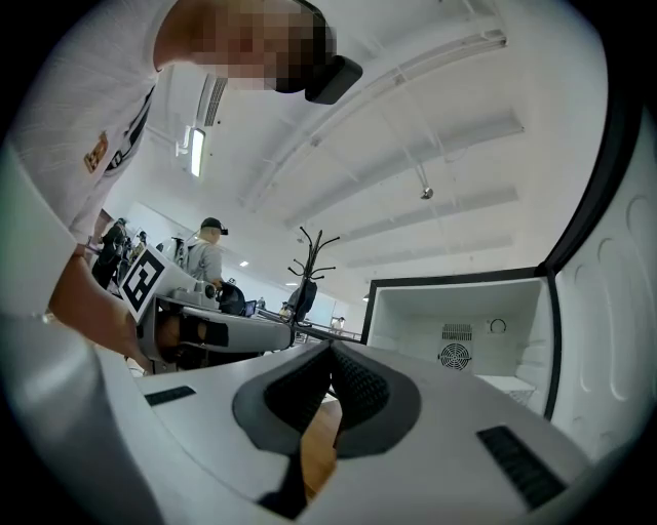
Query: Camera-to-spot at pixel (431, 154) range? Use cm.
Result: 224 cm
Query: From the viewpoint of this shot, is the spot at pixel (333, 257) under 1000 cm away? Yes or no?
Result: yes
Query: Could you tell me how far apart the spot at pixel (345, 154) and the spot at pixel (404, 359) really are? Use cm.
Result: 358 cm
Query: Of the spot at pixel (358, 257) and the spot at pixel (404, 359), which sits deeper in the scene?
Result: the spot at pixel (358, 257)
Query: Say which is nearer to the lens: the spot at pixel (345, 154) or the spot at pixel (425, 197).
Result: the spot at pixel (425, 197)
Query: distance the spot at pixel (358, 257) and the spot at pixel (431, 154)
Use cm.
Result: 411 cm
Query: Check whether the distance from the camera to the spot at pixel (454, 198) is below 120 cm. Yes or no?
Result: no
